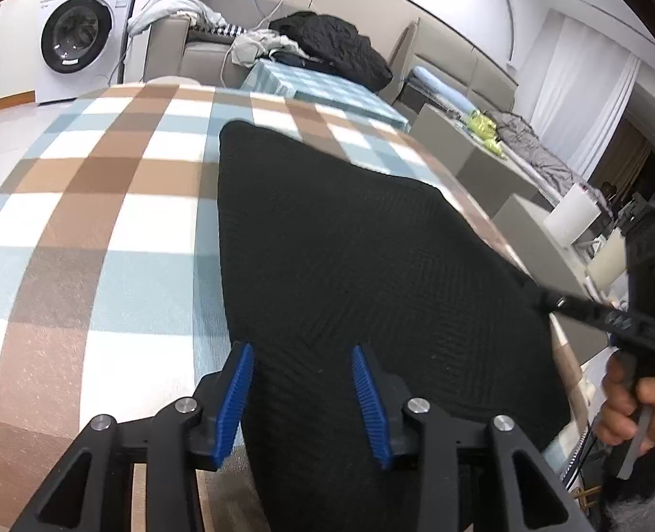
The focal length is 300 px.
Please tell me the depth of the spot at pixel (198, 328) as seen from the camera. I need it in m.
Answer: 0.173 m.
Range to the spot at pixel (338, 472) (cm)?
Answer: 12.7 cm.
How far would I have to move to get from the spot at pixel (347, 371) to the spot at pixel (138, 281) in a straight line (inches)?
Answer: 6.0 in.
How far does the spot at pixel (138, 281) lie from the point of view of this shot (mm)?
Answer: 175 mm.
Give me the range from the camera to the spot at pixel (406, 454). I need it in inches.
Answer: 2.6 in.
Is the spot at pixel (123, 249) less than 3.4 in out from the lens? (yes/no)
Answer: No.
